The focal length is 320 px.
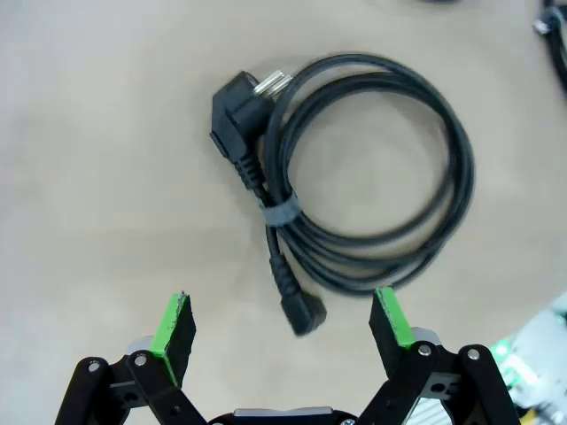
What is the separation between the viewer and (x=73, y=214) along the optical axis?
0.616ft

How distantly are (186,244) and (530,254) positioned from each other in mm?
309

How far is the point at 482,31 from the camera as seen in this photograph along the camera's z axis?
19.7 cm

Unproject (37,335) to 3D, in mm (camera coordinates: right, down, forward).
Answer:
(-206, 99, 201)

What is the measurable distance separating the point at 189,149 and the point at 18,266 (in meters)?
0.17

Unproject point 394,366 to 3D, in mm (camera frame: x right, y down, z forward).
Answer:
(40, 52, 100)

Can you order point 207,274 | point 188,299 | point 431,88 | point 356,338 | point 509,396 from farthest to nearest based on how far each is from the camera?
point 356,338, point 207,274, point 431,88, point 188,299, point 509,396

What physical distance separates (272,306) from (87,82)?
201 millimetres

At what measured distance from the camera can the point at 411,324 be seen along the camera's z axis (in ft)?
0.79

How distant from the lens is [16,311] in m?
0.19

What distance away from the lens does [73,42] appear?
0.16m

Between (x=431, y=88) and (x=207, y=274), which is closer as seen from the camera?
(x=431, y=88)

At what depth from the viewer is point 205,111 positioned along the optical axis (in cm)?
18.8

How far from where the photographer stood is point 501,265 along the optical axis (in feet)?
0.79

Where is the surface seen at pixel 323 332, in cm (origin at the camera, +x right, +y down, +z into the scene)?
(3.1, 8.6, 22.9)

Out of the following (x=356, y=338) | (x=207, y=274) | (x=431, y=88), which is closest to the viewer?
(x=431, y=88)

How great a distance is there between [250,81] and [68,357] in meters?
0.25

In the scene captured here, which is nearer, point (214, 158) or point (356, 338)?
point (214, 158)

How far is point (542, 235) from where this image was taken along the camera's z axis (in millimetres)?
244

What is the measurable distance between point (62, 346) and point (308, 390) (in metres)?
0.21

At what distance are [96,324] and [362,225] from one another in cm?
21.1

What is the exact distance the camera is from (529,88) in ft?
0.70

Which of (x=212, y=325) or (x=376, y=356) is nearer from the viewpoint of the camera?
(x=212, y=325)
